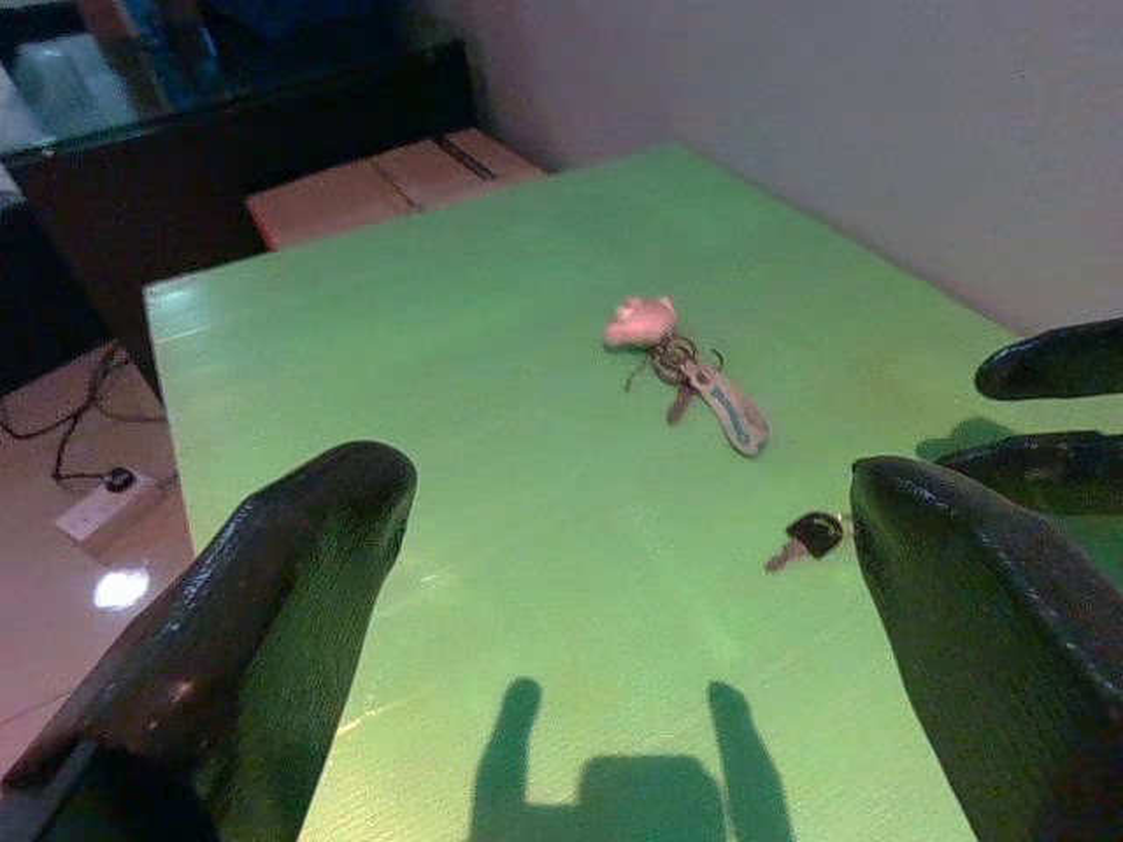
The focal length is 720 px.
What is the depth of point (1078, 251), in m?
0.370
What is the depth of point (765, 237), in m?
0.503
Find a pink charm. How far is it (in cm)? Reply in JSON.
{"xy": [639, 320], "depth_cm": 41.4}
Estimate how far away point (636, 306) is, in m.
0.420
